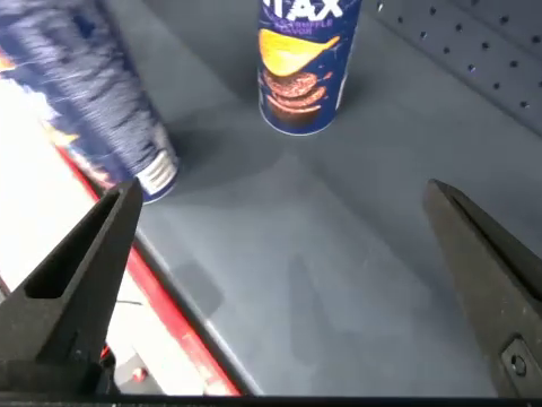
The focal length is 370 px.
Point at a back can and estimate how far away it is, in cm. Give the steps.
Position in the image: (302, 62)
Opposite edges: (260, 67), (347, 67)
Span in pixels = 347 - 260 = 87 px
Actual span ~ 5.6 cm
Distance from the camera = focal length * actual span / span in pixels = 370 * 5.6 / 87 = 23.8 cm
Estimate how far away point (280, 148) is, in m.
0.286
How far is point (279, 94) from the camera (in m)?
0.252
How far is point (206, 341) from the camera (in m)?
0.239
